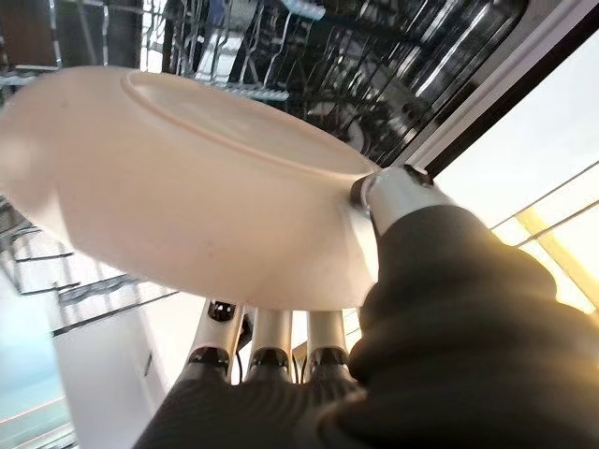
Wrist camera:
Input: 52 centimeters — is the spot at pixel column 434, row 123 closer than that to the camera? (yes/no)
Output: Yes.
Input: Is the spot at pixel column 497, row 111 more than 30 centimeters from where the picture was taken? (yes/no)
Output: No.
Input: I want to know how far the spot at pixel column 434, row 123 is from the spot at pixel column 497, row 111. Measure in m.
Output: 0.040 meters.
